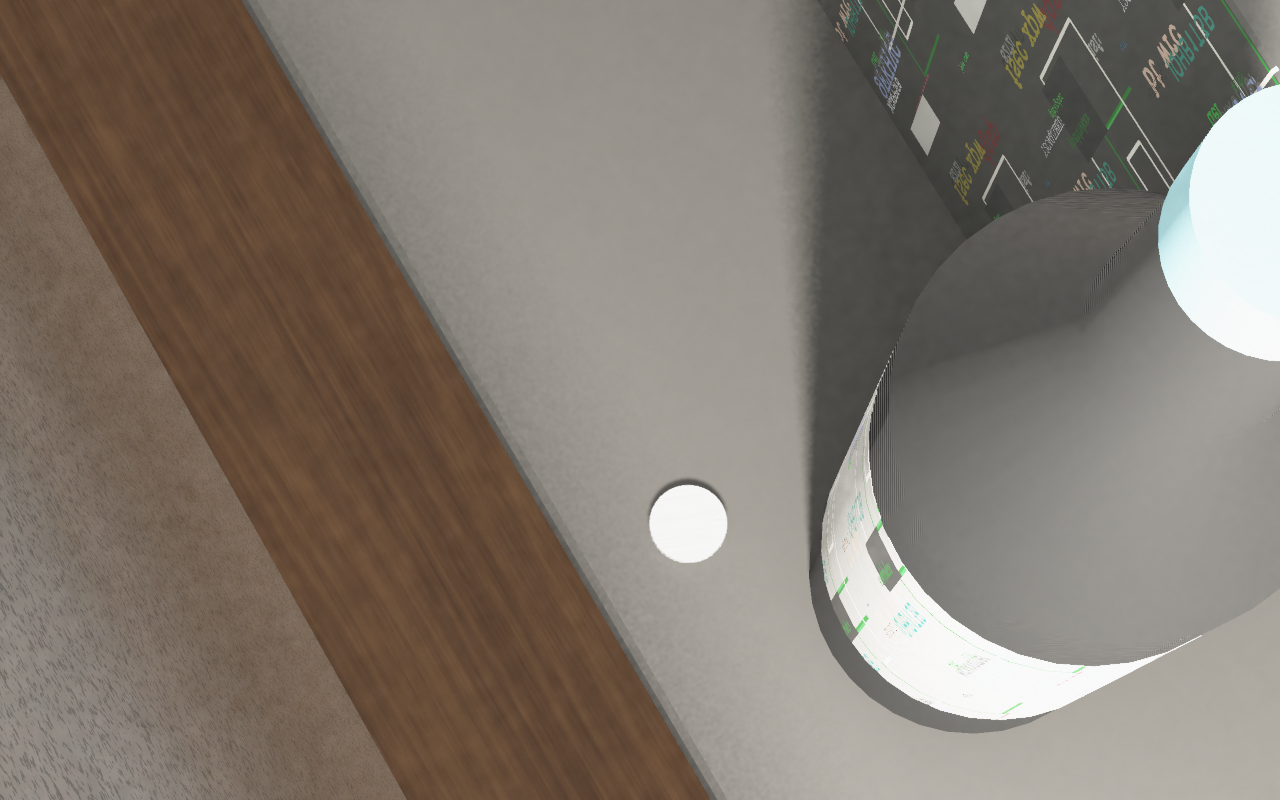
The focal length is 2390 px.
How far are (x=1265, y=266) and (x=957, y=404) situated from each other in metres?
0.099

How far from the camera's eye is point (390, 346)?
131.0 cm

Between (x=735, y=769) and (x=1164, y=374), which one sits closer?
(x=1164, y=374)

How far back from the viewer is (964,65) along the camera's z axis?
1.706 ft

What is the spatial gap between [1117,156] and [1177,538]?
125 mm

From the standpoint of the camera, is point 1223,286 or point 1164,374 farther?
point 1164,374

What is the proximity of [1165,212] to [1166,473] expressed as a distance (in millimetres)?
62

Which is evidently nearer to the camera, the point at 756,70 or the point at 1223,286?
the point at 1223,286

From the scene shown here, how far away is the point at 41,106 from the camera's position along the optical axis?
134.0 cm

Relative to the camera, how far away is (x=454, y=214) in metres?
0.591

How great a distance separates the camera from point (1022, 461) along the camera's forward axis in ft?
1.180

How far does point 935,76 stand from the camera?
544 millimetres

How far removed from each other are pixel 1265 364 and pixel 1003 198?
251 mm

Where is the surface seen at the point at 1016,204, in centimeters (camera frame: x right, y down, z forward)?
(8.5, -4.4, 53.7)

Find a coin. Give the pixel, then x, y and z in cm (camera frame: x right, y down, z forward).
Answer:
[688, 523], at (1.2, 3.0, 57.3)

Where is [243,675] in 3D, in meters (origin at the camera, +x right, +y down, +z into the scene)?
(-0.131, 0.091, 0.793)

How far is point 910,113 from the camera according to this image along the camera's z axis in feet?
1.896

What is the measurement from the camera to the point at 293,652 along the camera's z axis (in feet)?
3.486
